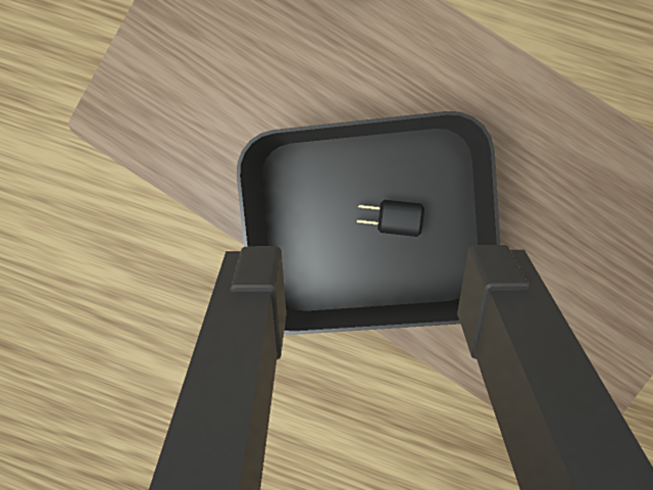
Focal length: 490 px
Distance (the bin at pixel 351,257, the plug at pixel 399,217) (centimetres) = 5.8
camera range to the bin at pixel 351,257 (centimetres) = 43.7
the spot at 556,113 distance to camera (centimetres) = 41.2
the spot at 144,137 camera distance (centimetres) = 44.9
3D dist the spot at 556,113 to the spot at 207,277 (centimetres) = 33.6
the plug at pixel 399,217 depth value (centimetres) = 41.0
